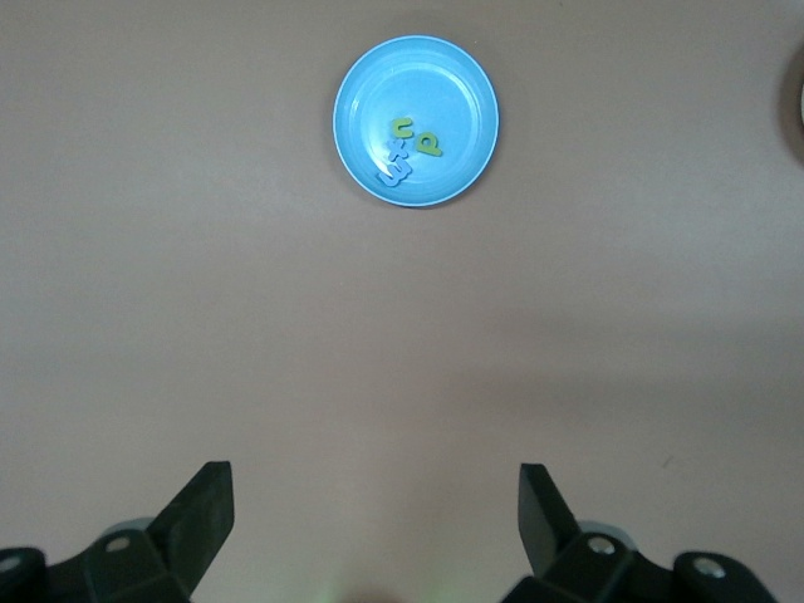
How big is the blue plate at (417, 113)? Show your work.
Physical size ≈ 19.8 cm
Edge pixels: (356, 180), (474, 62)
Apparent size = sqrt((474 - 356)^2 + (180 - 62)^2) = 167 px
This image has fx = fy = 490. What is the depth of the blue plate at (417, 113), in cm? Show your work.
Depth = focal length * physical size / apparent size = 490 * 19.8 / 167 = 58.1 cm
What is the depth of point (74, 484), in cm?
68.3
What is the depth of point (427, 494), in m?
0.67
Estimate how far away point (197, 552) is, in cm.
12.7
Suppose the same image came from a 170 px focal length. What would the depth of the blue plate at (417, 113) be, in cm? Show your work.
Depth = focal length * physical size / apparent size = 170 * 19.8 / 167 = 20.2 cm
